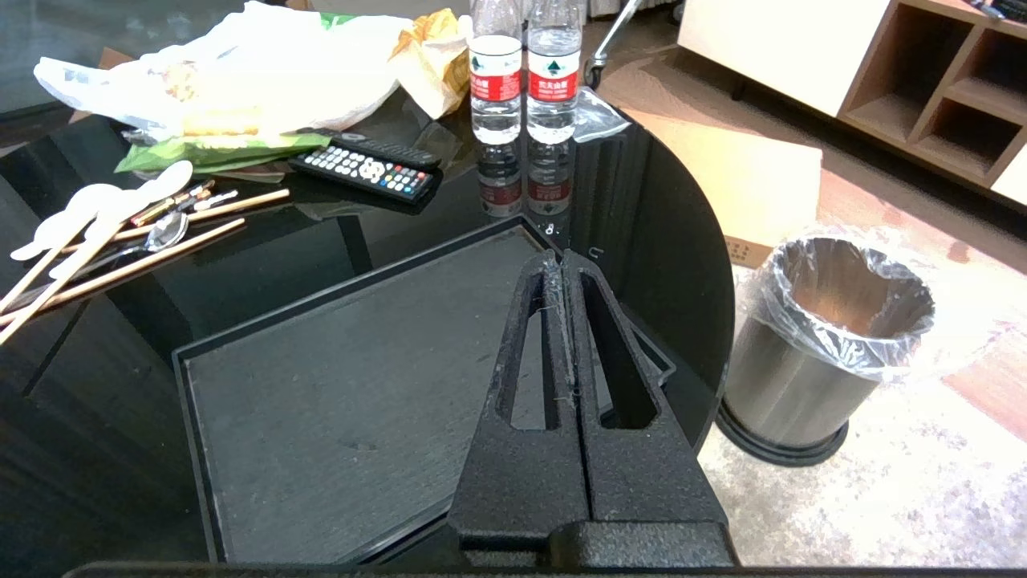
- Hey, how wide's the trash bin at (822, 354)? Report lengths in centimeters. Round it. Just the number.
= 20
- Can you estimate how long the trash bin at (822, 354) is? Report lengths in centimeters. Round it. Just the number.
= 36
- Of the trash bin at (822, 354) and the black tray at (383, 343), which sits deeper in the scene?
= trash bin
